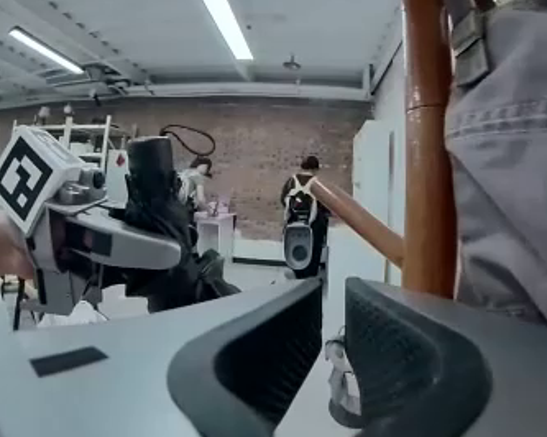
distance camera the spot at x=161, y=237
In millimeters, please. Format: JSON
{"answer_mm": 230}
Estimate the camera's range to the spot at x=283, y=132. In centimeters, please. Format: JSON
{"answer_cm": 343.5}
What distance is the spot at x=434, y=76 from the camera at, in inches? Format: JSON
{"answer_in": 3.9}
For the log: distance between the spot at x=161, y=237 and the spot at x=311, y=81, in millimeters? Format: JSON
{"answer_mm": 3572}
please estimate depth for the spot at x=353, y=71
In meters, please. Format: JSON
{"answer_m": 2.885}
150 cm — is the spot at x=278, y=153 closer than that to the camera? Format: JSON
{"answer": false}
